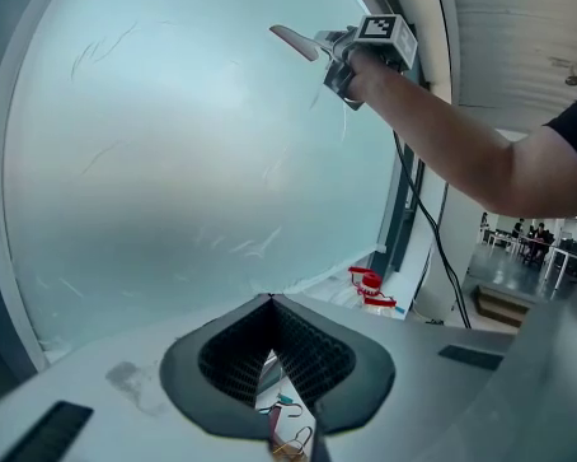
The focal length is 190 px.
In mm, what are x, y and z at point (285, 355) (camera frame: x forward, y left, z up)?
(100, 1, -69)

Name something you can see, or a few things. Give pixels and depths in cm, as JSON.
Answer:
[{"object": "squeegee", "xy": [296, 42], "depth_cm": 32.4}]

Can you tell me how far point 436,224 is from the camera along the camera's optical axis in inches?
71.72

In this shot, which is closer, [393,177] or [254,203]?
[254,203]

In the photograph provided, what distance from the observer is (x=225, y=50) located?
24.9cm

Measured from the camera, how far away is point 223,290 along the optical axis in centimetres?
44.1

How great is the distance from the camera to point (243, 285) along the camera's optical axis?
488 millimetres

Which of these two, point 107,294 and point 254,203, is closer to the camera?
point 107,294

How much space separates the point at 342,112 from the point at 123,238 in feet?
2.307

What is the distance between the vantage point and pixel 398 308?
4.724 feet

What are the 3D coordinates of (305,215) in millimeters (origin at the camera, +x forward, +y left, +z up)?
(589, -53, 46)

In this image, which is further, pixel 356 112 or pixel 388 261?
pixel 388 261

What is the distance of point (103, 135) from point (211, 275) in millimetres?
334

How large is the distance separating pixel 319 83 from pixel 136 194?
541 mm

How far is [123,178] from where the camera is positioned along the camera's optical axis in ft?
0.723

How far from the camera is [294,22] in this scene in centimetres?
31.9

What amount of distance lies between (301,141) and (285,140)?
0.210 feet

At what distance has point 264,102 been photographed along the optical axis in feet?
1.157
